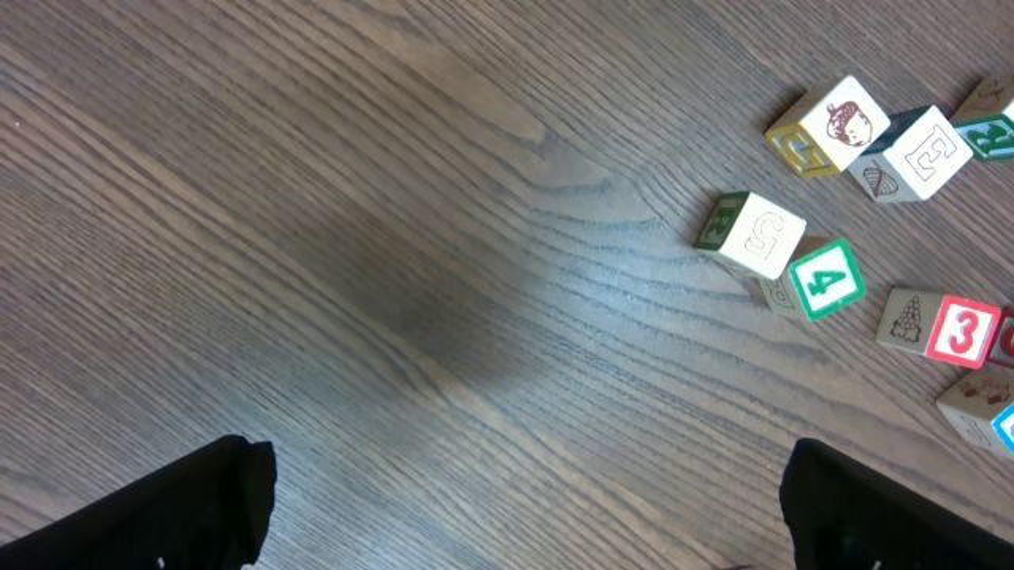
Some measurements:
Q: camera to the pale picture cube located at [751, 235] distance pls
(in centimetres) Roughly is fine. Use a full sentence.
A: In this image, the depth of the pale picture cube located at [751, 235] is roughly 23 cm.
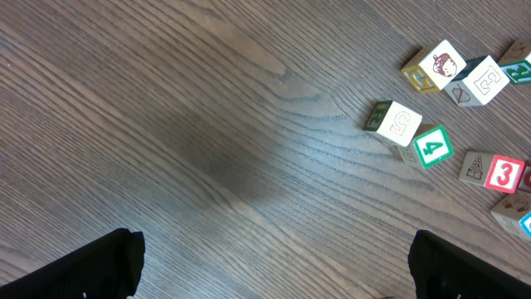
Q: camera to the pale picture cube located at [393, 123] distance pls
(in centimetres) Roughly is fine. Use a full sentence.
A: In this image, the depth of the pale picture cube located at [393, 123] is roughly 22 cm.
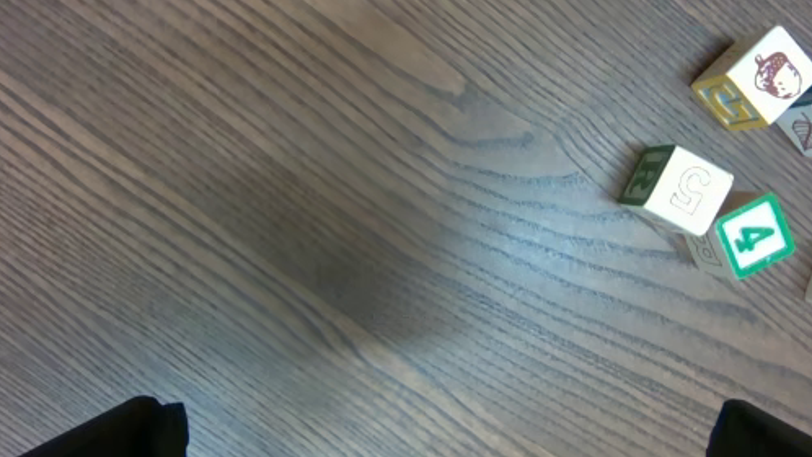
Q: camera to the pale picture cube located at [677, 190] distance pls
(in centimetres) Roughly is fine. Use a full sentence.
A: In this image, the depth of the pale picture cube located at [677, 190] is roughly 23 cm.
